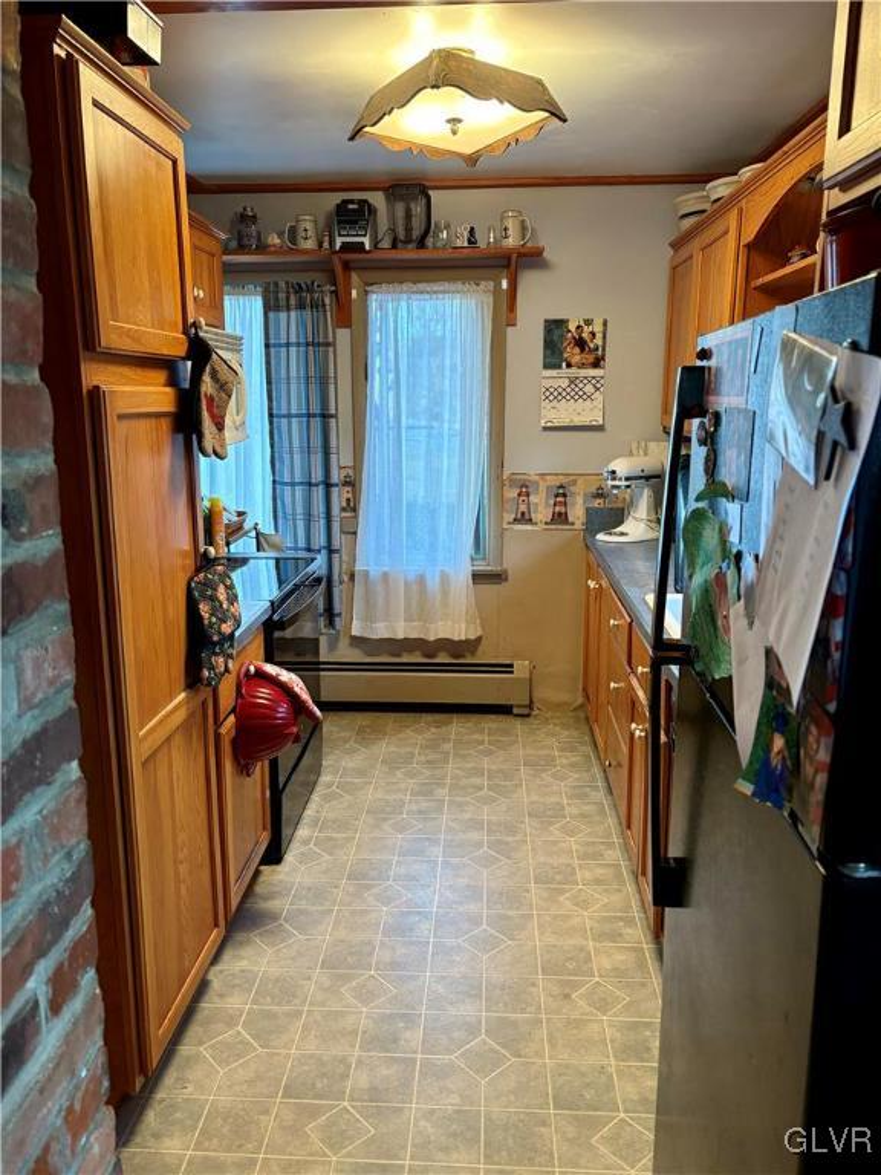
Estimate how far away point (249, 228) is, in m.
3.830
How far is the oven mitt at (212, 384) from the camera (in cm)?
199.8
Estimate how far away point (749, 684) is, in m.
0.889
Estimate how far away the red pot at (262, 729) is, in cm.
239.6
